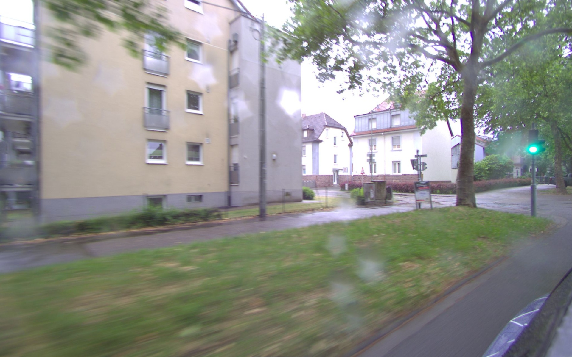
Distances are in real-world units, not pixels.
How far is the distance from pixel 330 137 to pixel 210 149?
34550mm

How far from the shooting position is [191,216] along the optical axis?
10.9 m

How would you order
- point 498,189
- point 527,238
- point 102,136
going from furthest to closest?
point 498,189, point 102,136, point 527,238

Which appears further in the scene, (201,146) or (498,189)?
(498,189)

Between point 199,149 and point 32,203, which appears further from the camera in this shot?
point 199,149

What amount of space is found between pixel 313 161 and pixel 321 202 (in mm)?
28705

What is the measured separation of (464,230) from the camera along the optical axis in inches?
279

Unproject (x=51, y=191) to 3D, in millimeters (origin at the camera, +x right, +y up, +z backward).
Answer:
(-9475, -659, -12142)

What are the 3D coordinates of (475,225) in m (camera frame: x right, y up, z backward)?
(5.19, -1.31, -7.95)

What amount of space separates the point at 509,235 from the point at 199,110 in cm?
1464

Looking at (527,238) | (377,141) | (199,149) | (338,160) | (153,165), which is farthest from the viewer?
(338,160)

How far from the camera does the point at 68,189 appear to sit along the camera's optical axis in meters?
12.5

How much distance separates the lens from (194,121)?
16.2 metres

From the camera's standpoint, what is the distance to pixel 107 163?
44.1 ft

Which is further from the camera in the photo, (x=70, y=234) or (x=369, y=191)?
(x=369, y=191)

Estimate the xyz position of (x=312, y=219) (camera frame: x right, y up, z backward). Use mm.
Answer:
(1142, -1602, -11206)

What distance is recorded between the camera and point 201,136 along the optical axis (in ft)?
53.9

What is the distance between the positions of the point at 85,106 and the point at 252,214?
8.63 metres

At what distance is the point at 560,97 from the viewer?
72.7 ft

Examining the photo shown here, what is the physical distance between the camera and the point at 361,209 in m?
14.7

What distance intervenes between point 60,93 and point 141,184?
15.9 feet

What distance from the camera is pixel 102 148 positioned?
13332mm

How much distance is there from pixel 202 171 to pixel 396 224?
11207mm
